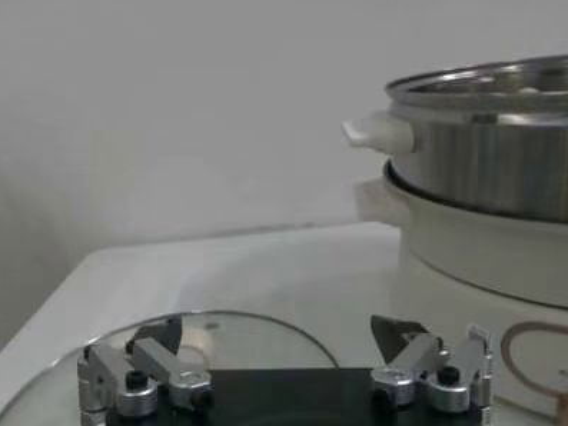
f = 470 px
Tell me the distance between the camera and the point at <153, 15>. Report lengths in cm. 61.6
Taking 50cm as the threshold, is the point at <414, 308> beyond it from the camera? No.
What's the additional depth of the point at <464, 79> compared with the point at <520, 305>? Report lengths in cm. 16.6
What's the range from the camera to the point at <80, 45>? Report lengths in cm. 62.4
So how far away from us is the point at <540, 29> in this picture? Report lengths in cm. 64.0
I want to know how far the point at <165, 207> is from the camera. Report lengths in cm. 70.6
